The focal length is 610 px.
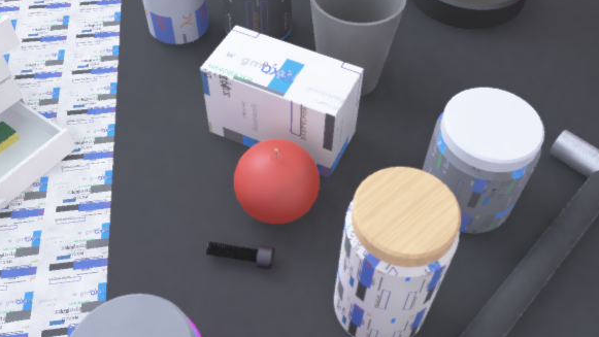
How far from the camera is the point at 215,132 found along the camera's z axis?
58.9 cm

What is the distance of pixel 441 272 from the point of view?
383 mm

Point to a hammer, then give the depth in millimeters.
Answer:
[537, 268], 482 millimeters

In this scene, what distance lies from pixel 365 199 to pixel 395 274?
4.9 cm

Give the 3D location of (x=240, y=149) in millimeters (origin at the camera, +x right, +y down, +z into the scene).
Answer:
(-56, -18, 580)

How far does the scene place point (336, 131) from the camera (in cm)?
51.7

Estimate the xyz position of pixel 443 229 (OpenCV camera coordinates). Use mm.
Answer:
(87, 37, 365)

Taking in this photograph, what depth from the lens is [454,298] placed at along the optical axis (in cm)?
49.3

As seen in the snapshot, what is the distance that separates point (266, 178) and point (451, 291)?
17.7cm

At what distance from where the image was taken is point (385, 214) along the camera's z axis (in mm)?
371

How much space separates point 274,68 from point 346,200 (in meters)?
0.13

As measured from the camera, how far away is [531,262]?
1.597 ft

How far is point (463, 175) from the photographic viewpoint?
0.47 m

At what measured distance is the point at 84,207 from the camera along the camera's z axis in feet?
5.31
